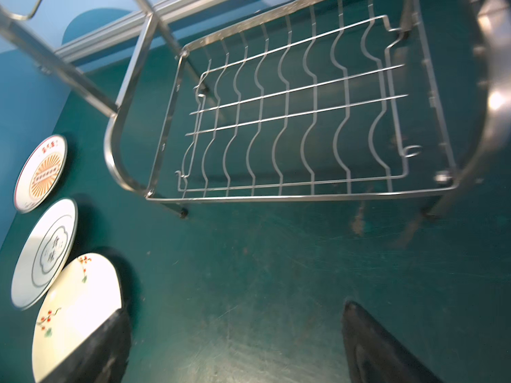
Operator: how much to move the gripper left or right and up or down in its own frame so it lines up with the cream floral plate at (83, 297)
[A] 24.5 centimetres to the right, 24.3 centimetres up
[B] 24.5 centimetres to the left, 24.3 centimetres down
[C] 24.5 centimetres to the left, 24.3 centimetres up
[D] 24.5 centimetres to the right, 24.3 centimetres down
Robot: B
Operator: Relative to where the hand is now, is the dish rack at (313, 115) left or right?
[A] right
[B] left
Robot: A
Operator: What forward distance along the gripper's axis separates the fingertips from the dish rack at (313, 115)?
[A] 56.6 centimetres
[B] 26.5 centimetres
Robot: B
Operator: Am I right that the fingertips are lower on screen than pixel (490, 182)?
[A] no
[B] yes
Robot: B
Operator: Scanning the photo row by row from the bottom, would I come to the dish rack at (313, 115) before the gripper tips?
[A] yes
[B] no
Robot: B
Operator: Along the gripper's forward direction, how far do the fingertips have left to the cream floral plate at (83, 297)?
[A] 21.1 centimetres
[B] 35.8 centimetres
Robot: A
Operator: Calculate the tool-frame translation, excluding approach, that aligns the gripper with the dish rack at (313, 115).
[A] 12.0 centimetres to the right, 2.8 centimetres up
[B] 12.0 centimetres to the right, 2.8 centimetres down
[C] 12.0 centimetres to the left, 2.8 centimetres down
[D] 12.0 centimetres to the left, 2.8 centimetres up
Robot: A
